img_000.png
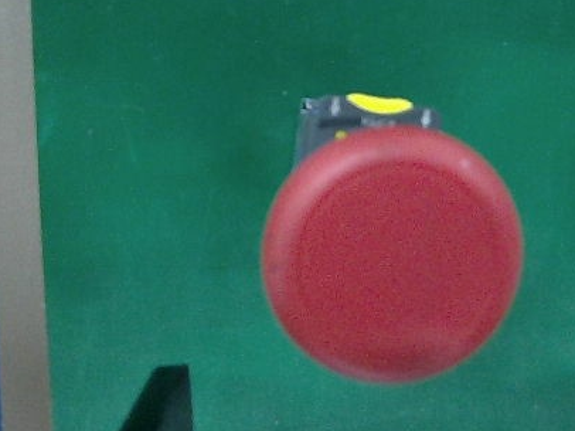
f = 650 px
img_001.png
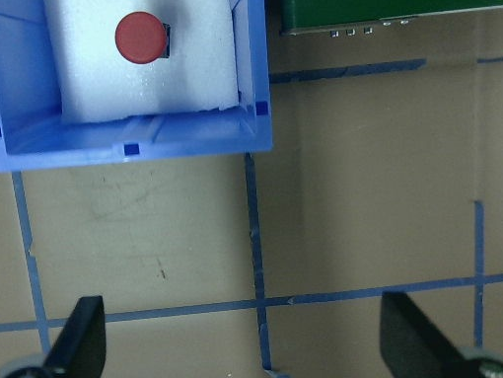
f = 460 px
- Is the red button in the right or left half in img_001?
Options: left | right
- left
